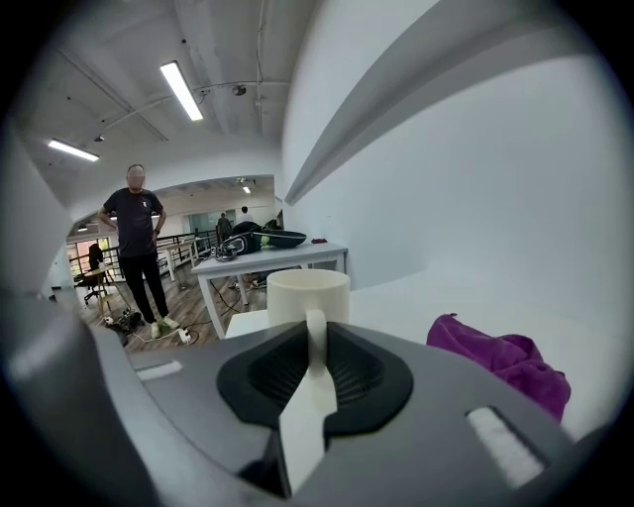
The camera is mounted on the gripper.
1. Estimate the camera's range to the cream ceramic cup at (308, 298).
Close to 108 mm.
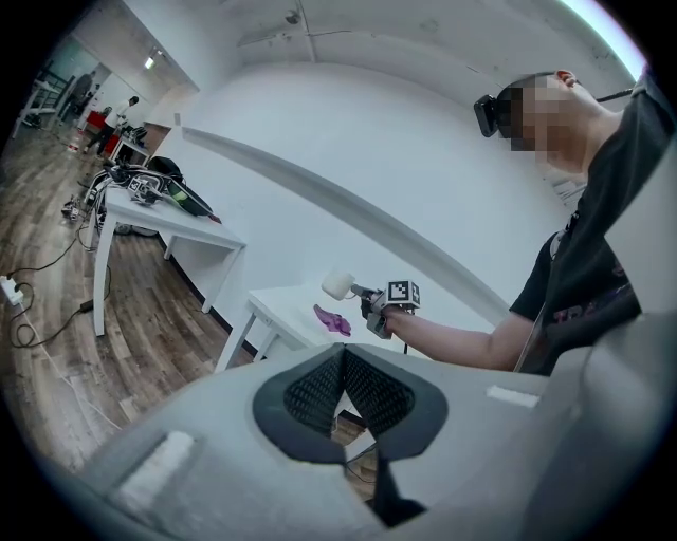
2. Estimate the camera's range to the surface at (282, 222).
Close to 1183 mm.
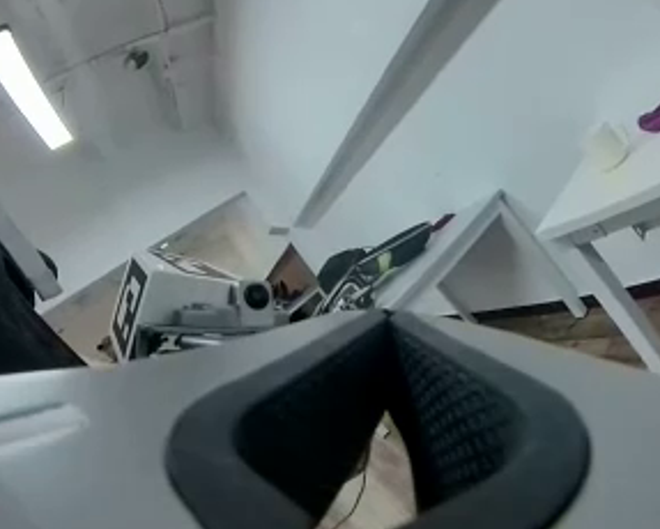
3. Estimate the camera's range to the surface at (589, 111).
Close to 851 mm.
